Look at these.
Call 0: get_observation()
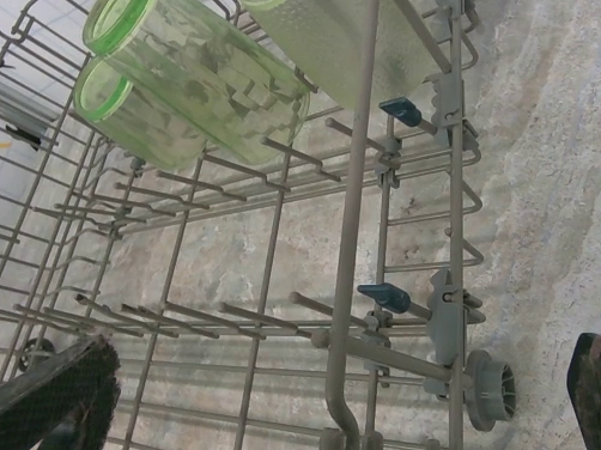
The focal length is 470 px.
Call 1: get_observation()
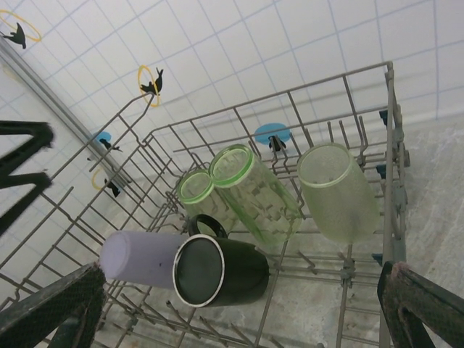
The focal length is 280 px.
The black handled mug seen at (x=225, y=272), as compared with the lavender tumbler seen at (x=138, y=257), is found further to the right in the image.
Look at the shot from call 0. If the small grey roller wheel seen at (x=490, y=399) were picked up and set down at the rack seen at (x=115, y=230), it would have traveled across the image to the left.
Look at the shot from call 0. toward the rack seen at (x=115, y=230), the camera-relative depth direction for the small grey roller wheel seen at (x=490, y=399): farther
